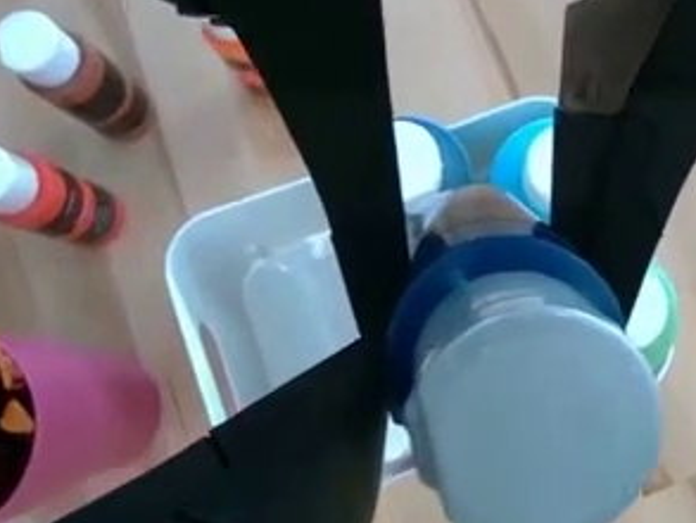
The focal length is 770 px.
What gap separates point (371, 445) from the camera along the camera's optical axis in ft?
0.310

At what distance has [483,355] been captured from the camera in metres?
0.078

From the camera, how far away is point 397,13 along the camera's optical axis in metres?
0.436

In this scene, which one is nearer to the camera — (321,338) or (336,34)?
(336,34)

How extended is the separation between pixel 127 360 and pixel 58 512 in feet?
0.273

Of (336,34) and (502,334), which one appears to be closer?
(502,334)

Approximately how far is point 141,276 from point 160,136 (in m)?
0.077

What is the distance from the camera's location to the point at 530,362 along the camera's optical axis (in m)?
0.078

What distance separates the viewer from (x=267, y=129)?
438mm

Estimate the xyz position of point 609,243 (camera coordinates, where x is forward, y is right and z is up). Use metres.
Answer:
(0.113, 0.039, 0.003)

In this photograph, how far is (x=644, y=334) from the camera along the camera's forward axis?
23.1cm

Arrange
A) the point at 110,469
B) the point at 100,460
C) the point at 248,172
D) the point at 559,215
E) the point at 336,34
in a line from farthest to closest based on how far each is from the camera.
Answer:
the point at 248,172
the point at 110,469
the point at 100,460
the point at 559,215
the point at 336,34

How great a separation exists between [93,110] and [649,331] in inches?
11.38

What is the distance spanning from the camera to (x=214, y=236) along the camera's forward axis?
1.211 feet

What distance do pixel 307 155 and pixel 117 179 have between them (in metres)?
0.359

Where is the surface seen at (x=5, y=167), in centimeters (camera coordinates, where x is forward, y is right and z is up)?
(35.1, -13.8, 3.9)

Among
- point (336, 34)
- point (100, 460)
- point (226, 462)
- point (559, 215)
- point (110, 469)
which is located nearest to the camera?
point (226, 462)

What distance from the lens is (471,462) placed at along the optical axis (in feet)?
0.262

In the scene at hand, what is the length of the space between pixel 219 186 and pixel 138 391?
11.3 cm

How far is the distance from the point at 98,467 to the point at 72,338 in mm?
90

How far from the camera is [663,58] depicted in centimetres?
9.9

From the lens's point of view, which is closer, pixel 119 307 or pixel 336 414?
pixel 336 414

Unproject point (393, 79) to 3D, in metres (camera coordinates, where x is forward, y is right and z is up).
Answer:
(0.430, 0.026, 0.101)
